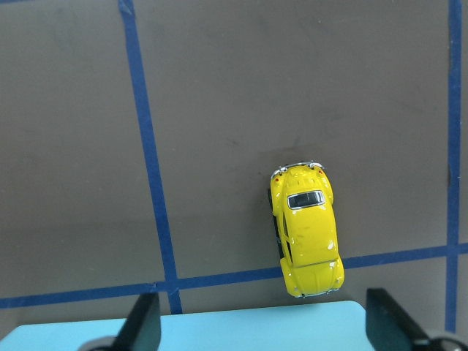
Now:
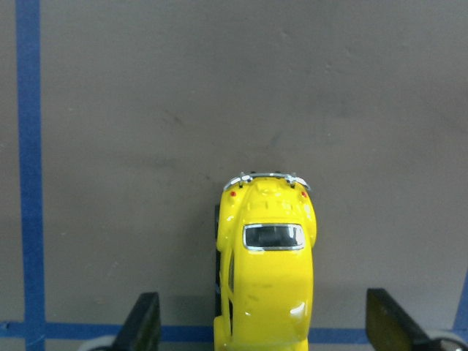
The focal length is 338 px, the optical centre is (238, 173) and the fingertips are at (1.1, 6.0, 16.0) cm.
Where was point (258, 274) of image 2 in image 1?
[300, 222]
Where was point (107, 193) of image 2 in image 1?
[202, 194]
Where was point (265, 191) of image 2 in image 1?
[295, 174]
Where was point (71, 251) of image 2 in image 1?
[186, 233]
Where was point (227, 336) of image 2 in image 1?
[290, 265]
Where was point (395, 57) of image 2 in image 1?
[363, 75]
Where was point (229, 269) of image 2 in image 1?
[283, 224]
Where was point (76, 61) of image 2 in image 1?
[172, 122]
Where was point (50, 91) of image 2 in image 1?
[161, 142]
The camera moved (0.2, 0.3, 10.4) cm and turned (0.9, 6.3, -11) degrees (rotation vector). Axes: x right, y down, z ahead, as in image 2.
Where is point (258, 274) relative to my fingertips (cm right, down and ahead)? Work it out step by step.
In image 1: (300, 222)
Lens distortion: small
Corrected for the turn = (300, 222) rotated by (-0.9, -6.3, 11) degrees = (252, 234)
Disparity in y = 234 - 274 = -40 px
Pixels from centre = 234 - 173 = 61 px
Depth = (focal length × move down - pixels from centre × move ahead) / disparity = (338 × 0.3 - 61 × 10.4) / (-40) = (101.4 - 634.4) / (-40) = -533 / (-40) = 13.3 cm
Right of the camera = (x - centre x) × depth / focal length = (258 - 238) × 13.3 / 338 = 0.8 cm
Down from the camera = (y - centre y) × depth / focal length = (274 - 173) × 13.3 / 338 = 4.0 cm
Offset = (right, down, depth) - fingertips = (0.8, 4.0, 13.3) - (1.1, 6.0, 16.0) = (-0.3, -2.0, -2.7) cm
Between the fingers? no
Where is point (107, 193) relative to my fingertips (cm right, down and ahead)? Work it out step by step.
In image 1: (202, 194)
Lens distortion: small
Corrected for the turn = (202, 194) rotated by (-0.9, -6.3, 11) degrees = (160, 189)
Disparity in x = 160 - 107 = 53 px
Pixels from centre = 160 - 238 = -78 px
Depth = (focal length × move right - pixels from centre × move ahead) / disparity = (338 × 0.2 - (-78) × 10.4) / 53 = (67.6 - (-811.2)) / 53 = 878.8 / 53 = 16.6 cm
Right of the camera = (x - centre x) × depth / focal length = (107 - 238) × 16.6 / 338 = -6.4 cm
Down from the camera = (y - centre y) × depth / focal length = (193 - 173) × 16.6 / 338 = 1.0 cm
Offset = (right, down, depth) - fingertips = (-6.4, 1.0, 16.6) - (1.1, 6.0, 16.0) = (-7.5, -5.0, 0.6) cm
Between the fingers? no
